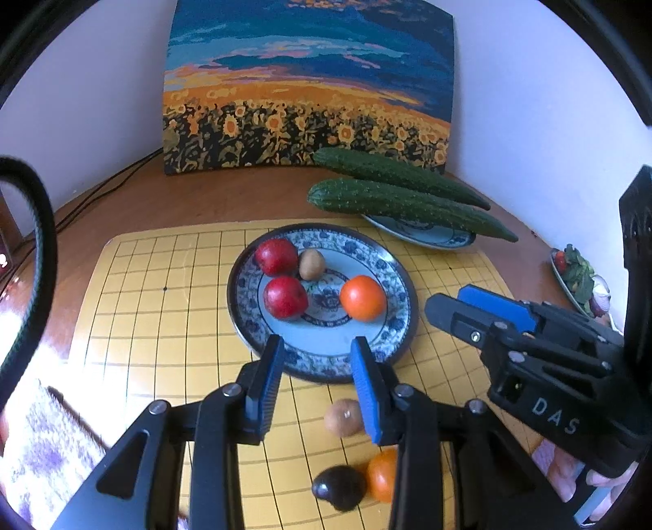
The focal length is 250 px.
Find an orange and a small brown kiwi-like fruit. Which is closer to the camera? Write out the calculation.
Orange: pixel (363, 299), depth ~ 16.8 cm
Small brown kiwi-like fruit: pixel (342, 420), depth ~ 12.1 cm
Depths: 12.1 < 16.8
Answer: small brown kiwi-like fruit
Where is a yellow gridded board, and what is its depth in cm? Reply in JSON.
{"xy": [155, 334], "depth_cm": 15.5}
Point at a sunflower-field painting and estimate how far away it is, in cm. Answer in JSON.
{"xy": [268, 81], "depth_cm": 26.7}
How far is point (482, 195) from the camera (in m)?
0.443
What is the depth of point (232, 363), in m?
0.154
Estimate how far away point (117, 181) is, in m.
0.283
